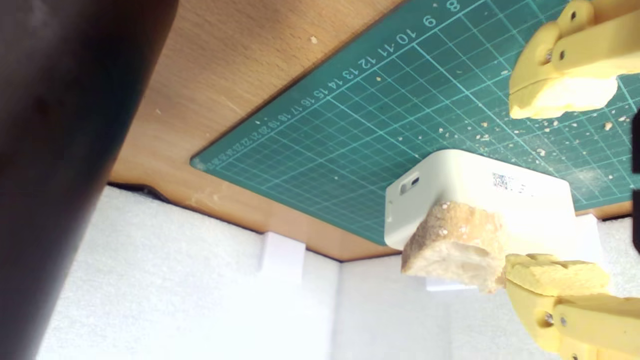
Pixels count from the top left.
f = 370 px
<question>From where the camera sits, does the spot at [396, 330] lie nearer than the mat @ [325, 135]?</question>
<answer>nope</answer>
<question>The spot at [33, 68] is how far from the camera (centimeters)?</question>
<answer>I'd say 9.9cm.</answer>
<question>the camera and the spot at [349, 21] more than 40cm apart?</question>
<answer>nope</answer>
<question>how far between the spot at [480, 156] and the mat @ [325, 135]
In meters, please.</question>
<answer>My estimate is 0.136m.</answer>
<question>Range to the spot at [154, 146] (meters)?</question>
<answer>That's 0.383m.</answer>
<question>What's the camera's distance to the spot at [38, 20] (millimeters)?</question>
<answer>I'd say 100mm.</answer>
